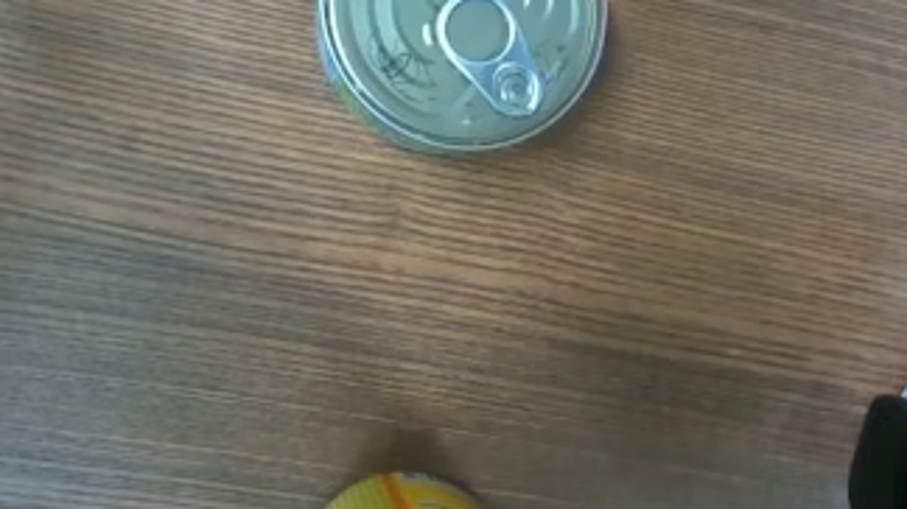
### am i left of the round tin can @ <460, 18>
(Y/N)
Y

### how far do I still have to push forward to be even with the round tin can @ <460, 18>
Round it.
Still 0.15 m.

